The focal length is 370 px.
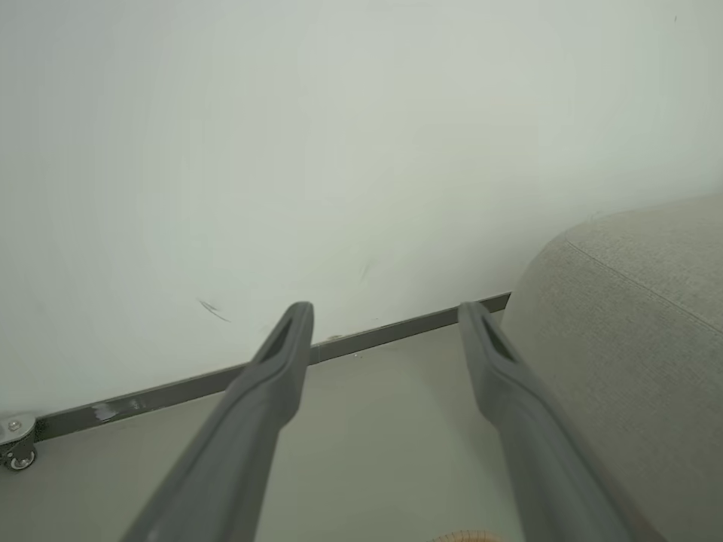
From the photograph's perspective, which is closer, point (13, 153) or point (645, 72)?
point (13, 153)

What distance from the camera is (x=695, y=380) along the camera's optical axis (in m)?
0.307

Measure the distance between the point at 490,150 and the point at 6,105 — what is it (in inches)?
26.15

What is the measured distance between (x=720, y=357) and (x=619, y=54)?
59.8 cm

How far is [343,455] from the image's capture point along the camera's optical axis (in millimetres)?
580

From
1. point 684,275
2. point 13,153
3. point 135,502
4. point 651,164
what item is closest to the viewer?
point 684,275

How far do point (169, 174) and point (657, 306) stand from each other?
0.603 metres

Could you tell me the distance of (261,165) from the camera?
0.538 m

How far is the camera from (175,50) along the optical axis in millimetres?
445

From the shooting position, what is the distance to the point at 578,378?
429mm

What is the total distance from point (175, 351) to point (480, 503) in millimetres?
544

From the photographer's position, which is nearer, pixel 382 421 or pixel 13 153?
pixel 13 153

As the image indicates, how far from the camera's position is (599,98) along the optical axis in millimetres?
663

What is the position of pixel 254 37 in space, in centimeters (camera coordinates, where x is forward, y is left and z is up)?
(46.2, 12.9, 28.5)

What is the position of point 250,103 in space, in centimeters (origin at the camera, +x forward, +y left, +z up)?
(49.6, 14.3, 21.8)

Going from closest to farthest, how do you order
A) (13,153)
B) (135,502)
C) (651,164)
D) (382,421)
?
(13,153), (135,502), (382,421), (651,164)

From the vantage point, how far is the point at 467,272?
785 millimetres

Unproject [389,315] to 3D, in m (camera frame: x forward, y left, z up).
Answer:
(0.765, -0.061, -0.093)

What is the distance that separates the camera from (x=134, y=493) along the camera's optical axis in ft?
1.761

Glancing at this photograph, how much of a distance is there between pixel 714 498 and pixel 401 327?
1.855ft

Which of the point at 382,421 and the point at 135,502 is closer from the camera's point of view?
the point at 135,502

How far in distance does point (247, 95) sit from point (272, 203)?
149mm

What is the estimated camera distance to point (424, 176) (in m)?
0.631
